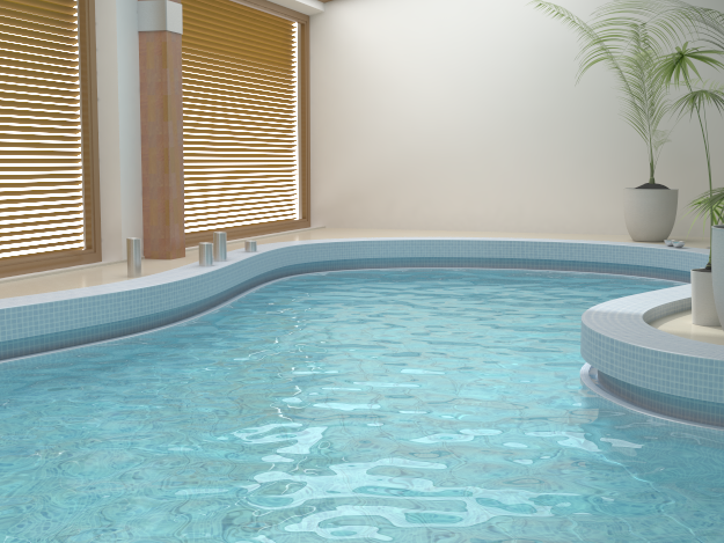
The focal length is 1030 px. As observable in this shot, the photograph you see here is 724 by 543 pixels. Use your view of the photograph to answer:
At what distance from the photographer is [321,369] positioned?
6.10m

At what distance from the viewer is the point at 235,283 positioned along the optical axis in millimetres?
9104

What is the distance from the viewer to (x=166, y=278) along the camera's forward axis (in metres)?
7.85

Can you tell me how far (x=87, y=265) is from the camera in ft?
30.5

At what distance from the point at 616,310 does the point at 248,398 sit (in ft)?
7.58

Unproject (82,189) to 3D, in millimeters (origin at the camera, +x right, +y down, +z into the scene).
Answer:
(-2651, -783, 9911)

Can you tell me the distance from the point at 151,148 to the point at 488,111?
18.0ft

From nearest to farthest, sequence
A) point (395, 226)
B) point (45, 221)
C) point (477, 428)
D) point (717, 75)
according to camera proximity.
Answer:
point (477, 428) < point (45, 221) < point (717, 75) < point (395, 226)

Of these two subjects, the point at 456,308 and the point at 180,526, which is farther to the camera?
the point at 456,308

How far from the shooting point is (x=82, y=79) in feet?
31.6

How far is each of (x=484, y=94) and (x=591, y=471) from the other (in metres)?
10.4

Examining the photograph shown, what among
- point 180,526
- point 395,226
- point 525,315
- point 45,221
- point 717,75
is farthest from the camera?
point 395,226

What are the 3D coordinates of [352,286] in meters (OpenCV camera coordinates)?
(-0.09, 0.15, 10.10)

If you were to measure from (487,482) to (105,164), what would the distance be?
6772 millimetres

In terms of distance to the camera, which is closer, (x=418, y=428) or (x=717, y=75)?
(x=418, y=428)

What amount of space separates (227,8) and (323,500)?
33.0ft

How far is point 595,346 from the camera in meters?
5.45

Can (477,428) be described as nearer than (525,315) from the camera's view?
Yes

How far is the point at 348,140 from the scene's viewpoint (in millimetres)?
14639

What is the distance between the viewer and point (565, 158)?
44.8 feet

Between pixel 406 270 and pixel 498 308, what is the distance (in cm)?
307

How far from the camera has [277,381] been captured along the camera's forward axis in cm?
579

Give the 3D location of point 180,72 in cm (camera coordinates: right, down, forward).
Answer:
(-178, -195, 1015)
